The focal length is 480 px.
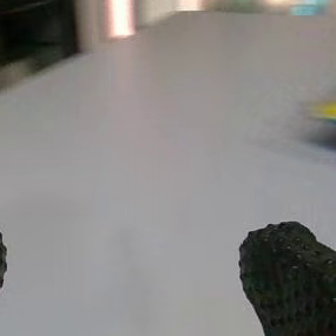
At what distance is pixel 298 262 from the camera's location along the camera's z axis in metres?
0.08

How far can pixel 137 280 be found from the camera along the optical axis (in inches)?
9.66

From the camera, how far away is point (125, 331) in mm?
216

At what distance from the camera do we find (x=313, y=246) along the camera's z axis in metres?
0.09

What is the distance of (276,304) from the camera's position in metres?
0.09

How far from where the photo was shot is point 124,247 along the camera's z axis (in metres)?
0.27

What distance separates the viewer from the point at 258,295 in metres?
0.10

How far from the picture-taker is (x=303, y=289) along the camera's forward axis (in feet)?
0.27

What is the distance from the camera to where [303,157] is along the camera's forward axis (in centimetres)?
36.2
